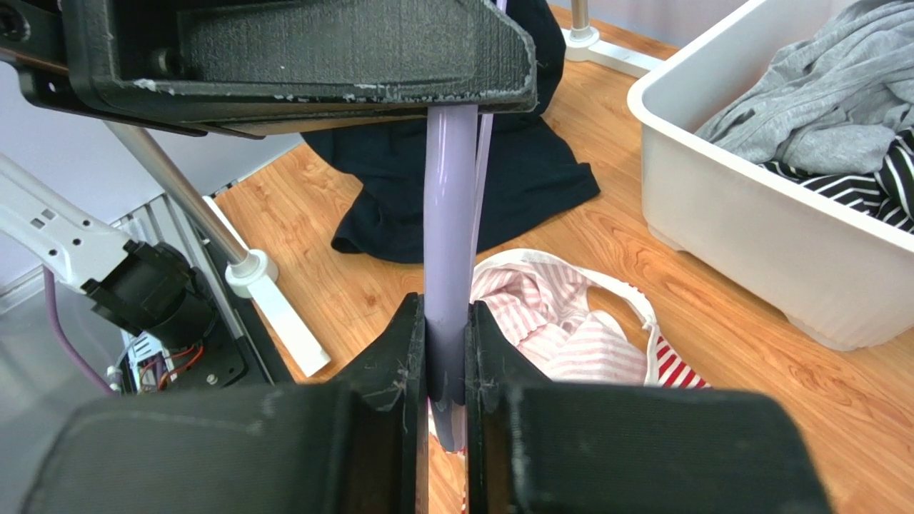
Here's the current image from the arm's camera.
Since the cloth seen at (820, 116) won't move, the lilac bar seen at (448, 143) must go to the right in the image to meet it.
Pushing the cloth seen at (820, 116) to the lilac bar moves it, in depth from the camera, closer
